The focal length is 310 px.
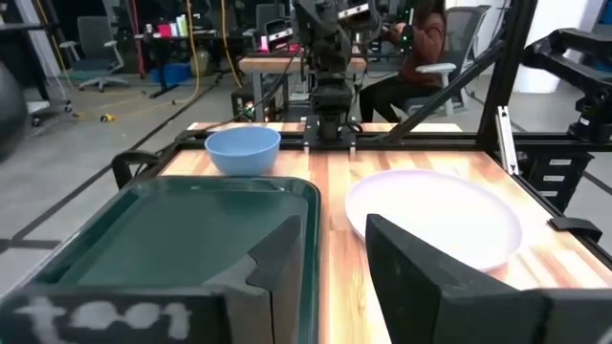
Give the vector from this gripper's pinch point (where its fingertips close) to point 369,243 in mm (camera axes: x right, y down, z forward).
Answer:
(9, 3, -11)

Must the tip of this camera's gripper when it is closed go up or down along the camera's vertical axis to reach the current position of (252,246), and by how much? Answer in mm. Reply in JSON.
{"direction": "down", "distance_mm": 84}

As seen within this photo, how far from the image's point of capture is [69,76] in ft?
14.63

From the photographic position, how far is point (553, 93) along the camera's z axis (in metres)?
4.23

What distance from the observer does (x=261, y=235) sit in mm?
468

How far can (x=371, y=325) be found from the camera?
33.6 centimetres

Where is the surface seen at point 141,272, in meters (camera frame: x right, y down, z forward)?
(-0.220, 0.129, 0.405)

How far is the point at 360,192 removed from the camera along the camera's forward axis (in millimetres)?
554

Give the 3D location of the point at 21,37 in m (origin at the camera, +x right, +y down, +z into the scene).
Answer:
(-3.216, -1.543, 3.450)

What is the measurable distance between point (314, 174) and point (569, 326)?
23.66 inches

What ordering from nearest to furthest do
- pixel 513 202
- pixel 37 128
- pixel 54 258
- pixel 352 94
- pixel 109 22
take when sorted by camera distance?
pixel 54 258 → pixel 513 202 → pixel 352 94 → pixel 37 128 → pixel 109 22

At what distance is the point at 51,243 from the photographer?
1.71 metres

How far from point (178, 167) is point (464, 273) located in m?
0.68

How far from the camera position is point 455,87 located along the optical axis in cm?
66.3

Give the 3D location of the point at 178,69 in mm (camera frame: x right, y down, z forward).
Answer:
(-1956, -1597, 4647)

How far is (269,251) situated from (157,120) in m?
3.83

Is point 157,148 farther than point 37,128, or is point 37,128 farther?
point 37,128

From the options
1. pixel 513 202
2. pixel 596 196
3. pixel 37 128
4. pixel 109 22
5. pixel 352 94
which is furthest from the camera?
pixel 109 22

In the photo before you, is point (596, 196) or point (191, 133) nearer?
point (191, 133)

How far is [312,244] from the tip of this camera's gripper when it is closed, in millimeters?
336

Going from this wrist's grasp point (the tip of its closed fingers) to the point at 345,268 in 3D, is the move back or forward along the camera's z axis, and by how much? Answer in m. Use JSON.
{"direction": "forward", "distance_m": 0.302}

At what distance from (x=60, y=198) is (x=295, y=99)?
81.26 inches

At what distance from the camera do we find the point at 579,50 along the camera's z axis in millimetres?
702

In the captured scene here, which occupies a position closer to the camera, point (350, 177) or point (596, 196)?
point (350, 177)

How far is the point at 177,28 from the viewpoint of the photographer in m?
3.91

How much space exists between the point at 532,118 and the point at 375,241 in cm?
414.2

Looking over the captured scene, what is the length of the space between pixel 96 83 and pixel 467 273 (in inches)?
233.62
